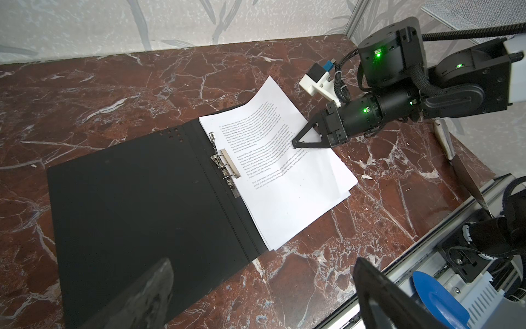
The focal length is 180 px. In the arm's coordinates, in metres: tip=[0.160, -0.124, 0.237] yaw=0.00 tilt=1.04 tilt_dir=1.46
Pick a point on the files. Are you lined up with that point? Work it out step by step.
Files: pixel (296, 199)
Going straight down, the gripper lands at: (233, 283)
Gap right in the picture ≈ 0.117 m
Gap up in the picture ≈ 0.136 m
Picture right, in the arm's axes = (cos(yaw), sin(yaw)) = (cos(0.00), sin(0.00)) = (1.000, 0.000)
Picture up, in the arm's axes = (-sin(yaw), cos(yaw)) = (0.000, 1.000)
Move = gap right × picture right + gap up × picture up = 0.117 × (1.000, 0.000) + 0.136 × (0.000, 1.000) = (0.117, 0.136) m
Goal = tip + move = (0.160, -0.124) + (0.117, 0.136) = (0.277, 0.012) m
Length of the move = √(0.117² + 0.136²) = 0.179 m
Lined up (within 0.02 m)? 0.179 ≥ 0.02, so no
